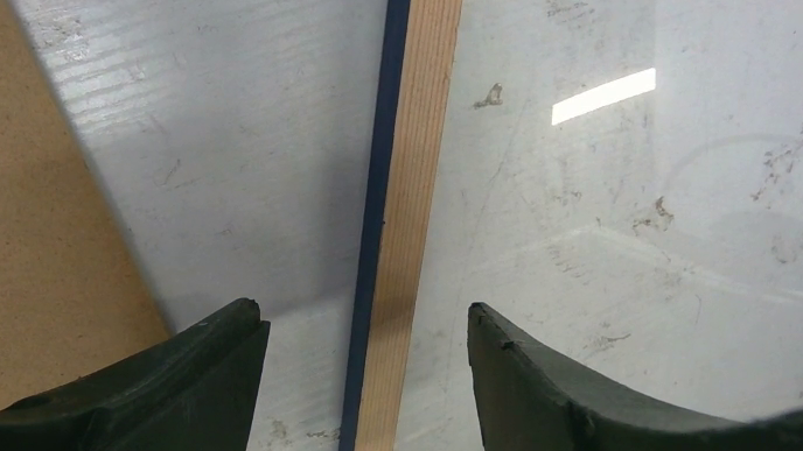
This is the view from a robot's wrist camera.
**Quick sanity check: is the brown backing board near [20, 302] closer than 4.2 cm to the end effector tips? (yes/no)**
No

